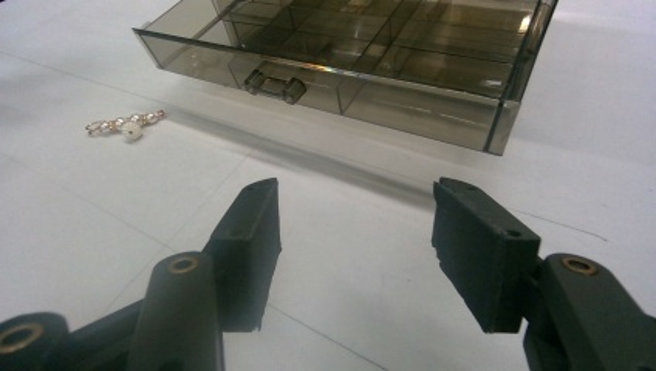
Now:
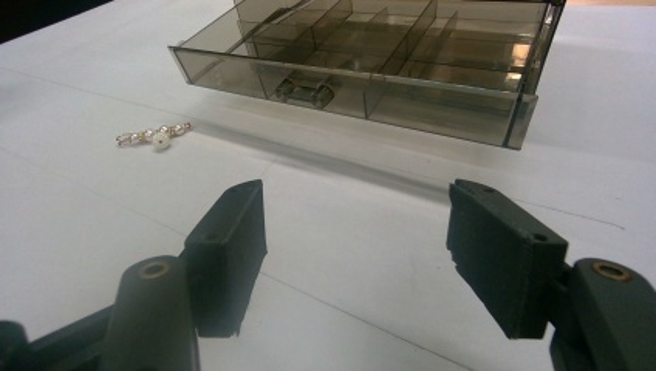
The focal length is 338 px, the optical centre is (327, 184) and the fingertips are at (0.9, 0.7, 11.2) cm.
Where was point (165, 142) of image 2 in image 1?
[136, 133]
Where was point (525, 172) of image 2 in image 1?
[509, 173]
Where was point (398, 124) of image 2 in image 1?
[375, 122]
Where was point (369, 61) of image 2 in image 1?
[349, 45]
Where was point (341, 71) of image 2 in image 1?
[313, 66]
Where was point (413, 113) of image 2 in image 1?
[390, 112]
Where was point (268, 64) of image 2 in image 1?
[238, 52]
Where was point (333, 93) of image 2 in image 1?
[305, 87]
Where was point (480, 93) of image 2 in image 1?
[460, 97]
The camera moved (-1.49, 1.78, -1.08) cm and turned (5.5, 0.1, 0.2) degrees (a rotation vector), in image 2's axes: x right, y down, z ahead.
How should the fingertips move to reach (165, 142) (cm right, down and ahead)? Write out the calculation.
Match in image 1: (136, 133)
Lens distortion: small
Corrected for the turn = (136, 133) rotated by (-5.5, -0.1, -0.2) degrees = (137, 166)
Shift in x = 137 - 165 = -28 px
Pixels from centre = 137 - 327 = -190 px
Depth = (focal length * move right - pixels from centre * move ahead) / shift = (338 * (-1.49) - (-190) * (-1.08)) / (-28) = (-503.62 - 205.2) / (-28) = -708.82 / (-28) = 25.3 cm
Right of the camera = (x - centre x) * depth / focal length = (165 - 327) * 25.3 / 338 = -12.1 cm
Down from the camera = (y - centre y) * depth / focal length = (142 - 184) * 25.3 / 338 = -3.1 cm
Offset = (right, down, depth) - fingertips = (-12.1, -3.1, 25.3) - (0.9, 0.7, 11.2) = (-13.0, -3.8, 14.1) cm
Between the fingers? no
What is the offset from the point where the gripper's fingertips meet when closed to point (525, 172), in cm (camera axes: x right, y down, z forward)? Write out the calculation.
Match in image 1: (509, 173)
Lens distortion: small
Corrected for the turn = (509, 173) rotated by (-5.5, -0.1, -0.2) degrees = (509, 205)
Shift in y = 205 - 172 = 33 px
Pixels from centre = 205 - 184 = 21 px
Depth = (focal length * move down - pixels from centre * move ahead) / shift = (338 * 1.78 - 21 * (-1.08)) / 33 = (601.64 - (-22.68)) / 33 = 624.32 / 33 = 18.9 cm
Right of the camera = (x - centre x) * depth / focal length = (525 - 327) * 18.9 / 338 = 11.1 cm
Down from the camera = (y - centre y) * depth / focal length = (172 - 184) * 18.9 / 338 = -0.7 cm
Offset = (right, down, depth) - fingertips = (11.1, -0.7, 18.9) - (0.9, 0.7, 11.2) = (10.2, -1.4, 7.7) cm
Between the fingers? no
